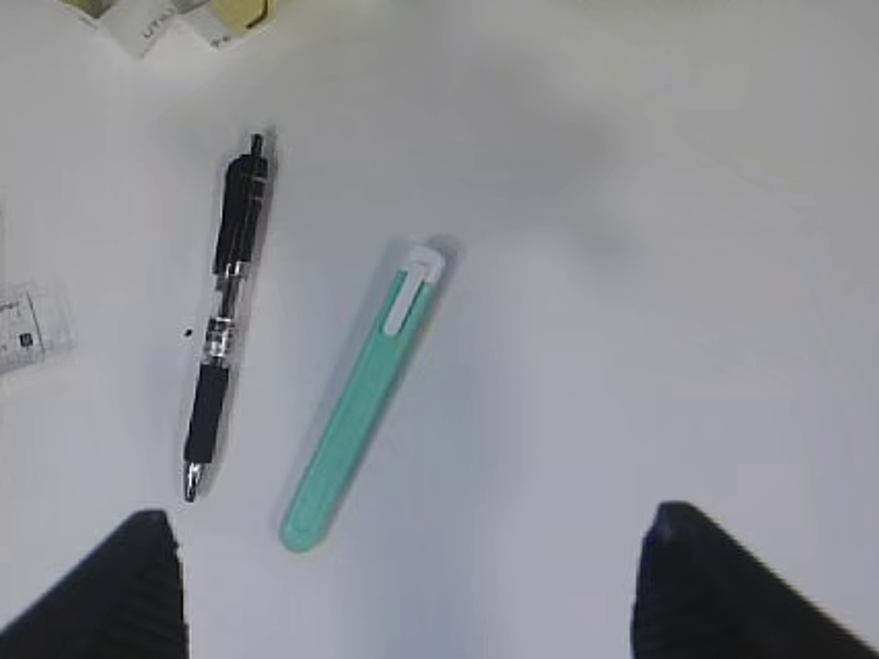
**my fingertips and the mint-green pen at pixel (388, 349): how far apart, in inches? Round it.**
10 inches from the fingertips.

